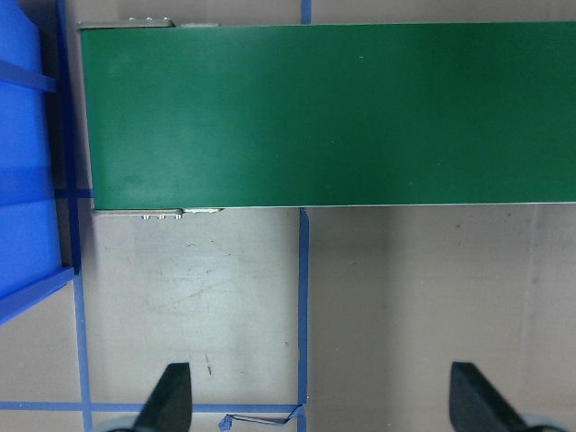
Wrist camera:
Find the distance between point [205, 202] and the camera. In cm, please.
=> 37.1 cm
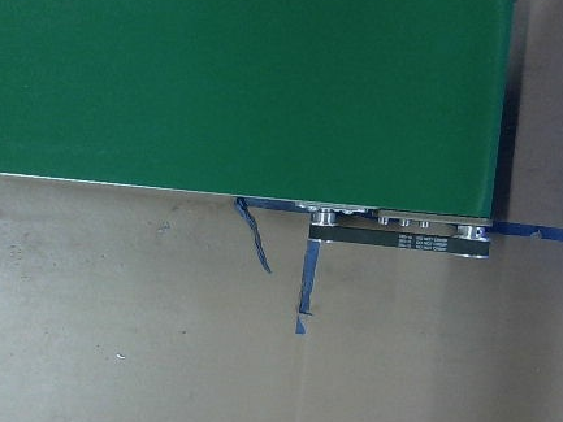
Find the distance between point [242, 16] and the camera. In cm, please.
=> 40.5 cm
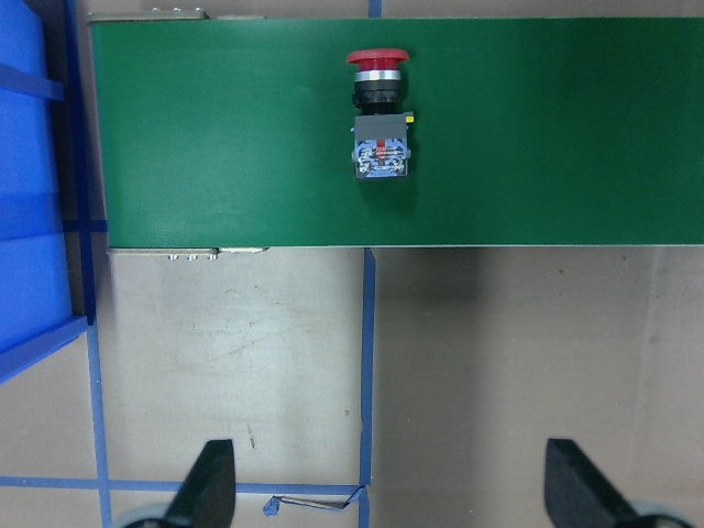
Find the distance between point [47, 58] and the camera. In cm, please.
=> 40.3 cm
